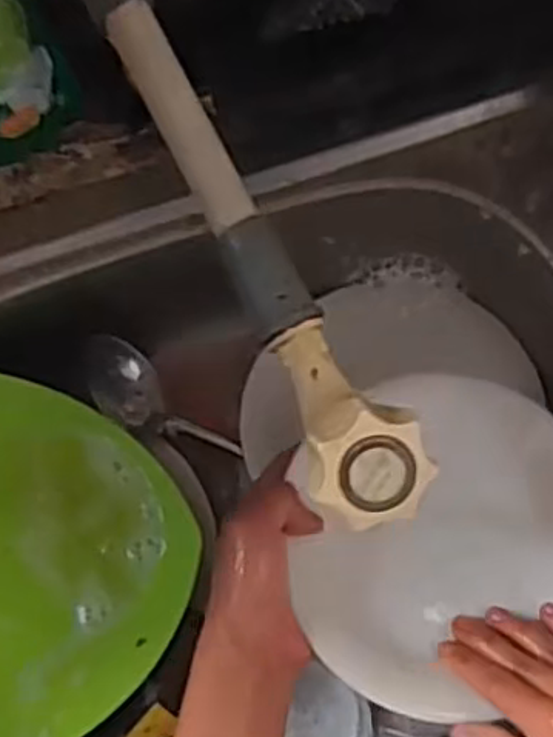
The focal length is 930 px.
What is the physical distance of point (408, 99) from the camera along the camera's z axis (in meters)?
0.57

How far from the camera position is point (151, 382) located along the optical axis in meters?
0.63

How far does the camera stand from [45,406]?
59.5cm

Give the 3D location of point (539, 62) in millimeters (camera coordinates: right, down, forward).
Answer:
(151, -171, 549)

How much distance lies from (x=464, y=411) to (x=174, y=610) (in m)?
0.21

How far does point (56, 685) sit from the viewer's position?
534 mm

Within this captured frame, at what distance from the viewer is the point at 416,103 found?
22.41 inches

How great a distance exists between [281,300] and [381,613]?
0.19 m

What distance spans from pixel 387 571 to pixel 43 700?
0.21 meters

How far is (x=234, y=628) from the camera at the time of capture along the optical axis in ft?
1.46

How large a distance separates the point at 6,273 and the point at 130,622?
0.726 ft

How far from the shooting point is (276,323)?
41.8 cm

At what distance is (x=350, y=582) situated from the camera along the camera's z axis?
502 millimetres

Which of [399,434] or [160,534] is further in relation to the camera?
[160,534]

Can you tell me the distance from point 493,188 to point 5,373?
0.31 meters

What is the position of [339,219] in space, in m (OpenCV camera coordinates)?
(0.042, -0.093, 0.617)

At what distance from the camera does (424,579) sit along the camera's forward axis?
1.674 feet

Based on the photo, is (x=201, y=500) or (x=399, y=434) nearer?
(x=399, y=434)

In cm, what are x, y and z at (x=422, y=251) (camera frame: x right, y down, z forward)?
(9.8, -7.5, 62.8)

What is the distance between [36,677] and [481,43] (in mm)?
450
